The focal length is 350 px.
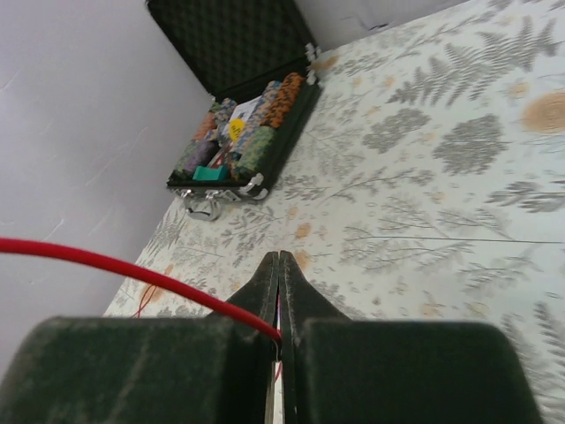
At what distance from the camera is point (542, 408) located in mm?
180

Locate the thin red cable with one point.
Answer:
(105,262)

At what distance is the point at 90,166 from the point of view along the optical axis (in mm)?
647

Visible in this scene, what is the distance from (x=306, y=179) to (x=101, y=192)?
1.461ft

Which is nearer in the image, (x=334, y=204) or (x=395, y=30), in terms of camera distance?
(x=334, y=204)

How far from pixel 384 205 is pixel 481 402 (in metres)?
0.304

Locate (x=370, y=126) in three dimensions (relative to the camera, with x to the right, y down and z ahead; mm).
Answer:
(100, -102, 396)

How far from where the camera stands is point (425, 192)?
0.981 ft

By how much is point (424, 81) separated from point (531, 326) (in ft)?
0.894

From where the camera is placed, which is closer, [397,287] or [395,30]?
[397,287]

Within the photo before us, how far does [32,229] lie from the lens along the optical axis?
1.975 ft

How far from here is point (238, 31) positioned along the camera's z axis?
1.811ft

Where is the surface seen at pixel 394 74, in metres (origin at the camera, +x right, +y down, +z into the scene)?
(0.135, -0.171, 0.417)

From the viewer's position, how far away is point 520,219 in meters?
0.235

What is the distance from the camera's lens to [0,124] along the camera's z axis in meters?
0.561

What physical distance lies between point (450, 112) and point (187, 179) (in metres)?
0.459

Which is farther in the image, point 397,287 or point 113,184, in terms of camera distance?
point 113,184

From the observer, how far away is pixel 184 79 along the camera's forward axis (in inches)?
28.93
